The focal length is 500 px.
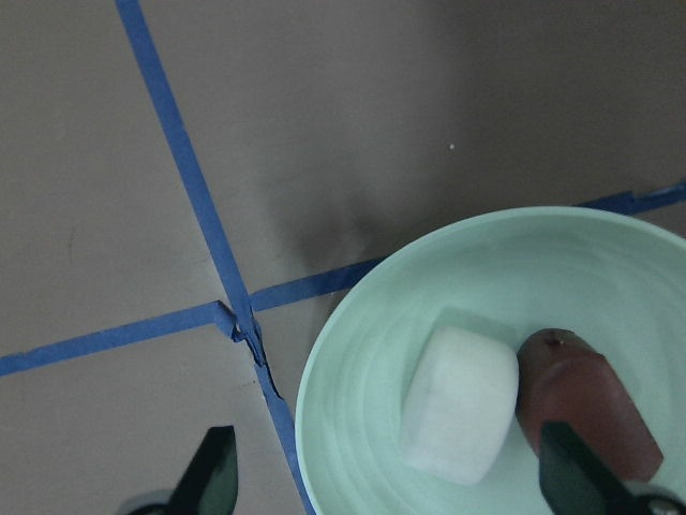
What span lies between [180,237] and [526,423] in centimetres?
16.7

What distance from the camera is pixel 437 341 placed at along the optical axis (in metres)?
0.204

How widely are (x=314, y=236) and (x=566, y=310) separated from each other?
0.113 meters

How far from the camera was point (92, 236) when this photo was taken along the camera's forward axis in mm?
234

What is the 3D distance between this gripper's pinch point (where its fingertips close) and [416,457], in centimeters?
4.3

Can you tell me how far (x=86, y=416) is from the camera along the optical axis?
258 mm

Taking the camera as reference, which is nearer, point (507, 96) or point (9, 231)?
point (507, 96)

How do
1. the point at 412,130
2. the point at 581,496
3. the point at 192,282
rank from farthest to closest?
1. the point at 192,282
2. the point at 412,130
3. the point at 581,496

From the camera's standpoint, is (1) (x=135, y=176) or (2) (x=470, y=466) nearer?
(2) (x=470, y=466)

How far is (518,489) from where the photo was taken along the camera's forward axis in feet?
0.760

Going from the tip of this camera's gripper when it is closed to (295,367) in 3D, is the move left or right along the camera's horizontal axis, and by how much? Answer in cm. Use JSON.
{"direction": "left", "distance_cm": 3.7}

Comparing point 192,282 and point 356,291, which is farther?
point 192,282

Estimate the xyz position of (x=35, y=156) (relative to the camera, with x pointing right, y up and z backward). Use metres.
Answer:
(-0.142, 0.047, -0.227)

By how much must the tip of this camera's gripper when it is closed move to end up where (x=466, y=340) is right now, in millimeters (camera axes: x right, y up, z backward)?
(37, 24, -42)

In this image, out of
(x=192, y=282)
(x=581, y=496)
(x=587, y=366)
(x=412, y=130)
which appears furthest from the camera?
(x=192, y=282)

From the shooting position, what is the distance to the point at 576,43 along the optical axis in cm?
19.2

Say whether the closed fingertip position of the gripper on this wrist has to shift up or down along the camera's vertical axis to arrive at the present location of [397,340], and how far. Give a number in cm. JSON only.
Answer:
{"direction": "up", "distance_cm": 2.1}

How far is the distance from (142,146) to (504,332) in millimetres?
180

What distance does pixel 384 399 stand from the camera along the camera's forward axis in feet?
0.754

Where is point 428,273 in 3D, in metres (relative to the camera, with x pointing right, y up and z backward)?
(0.034, -0.006, -0.208)

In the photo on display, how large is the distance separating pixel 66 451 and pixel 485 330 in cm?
22.6

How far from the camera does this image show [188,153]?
0.720 ft

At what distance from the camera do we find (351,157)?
0.695 ft

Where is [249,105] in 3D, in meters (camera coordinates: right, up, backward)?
(-0.041, 0.065, -0.212)

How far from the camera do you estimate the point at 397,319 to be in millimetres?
218

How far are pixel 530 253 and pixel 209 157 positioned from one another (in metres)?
0.143

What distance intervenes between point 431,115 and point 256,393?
0.502 ft
